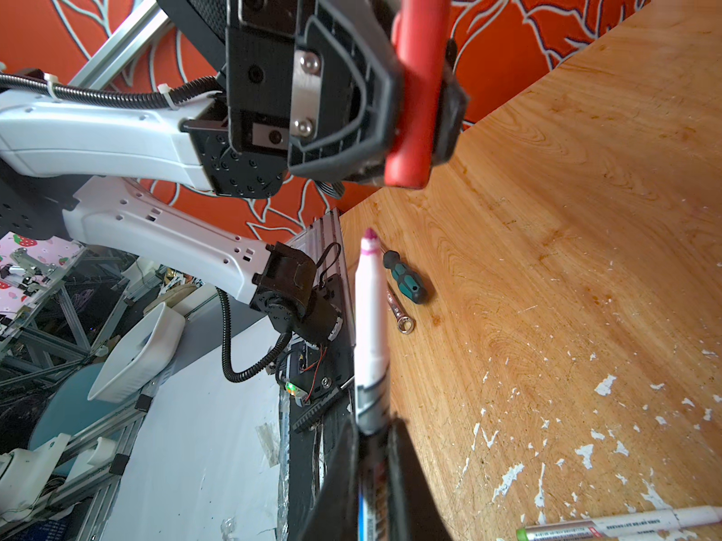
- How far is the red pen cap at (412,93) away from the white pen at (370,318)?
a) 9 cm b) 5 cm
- b
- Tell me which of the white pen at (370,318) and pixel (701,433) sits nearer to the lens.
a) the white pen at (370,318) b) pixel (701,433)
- a
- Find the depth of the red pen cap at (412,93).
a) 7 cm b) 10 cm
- a
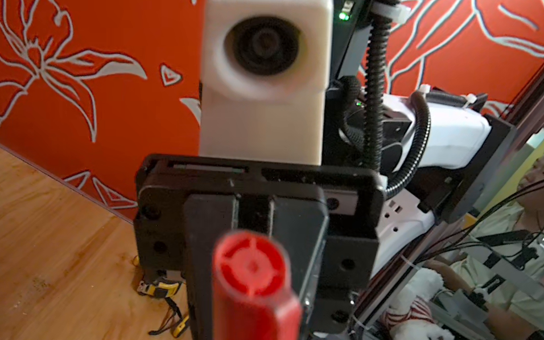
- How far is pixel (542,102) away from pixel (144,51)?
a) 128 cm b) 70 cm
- b
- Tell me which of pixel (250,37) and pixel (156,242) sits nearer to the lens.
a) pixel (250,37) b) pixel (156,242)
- a
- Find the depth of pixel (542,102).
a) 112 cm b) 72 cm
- b
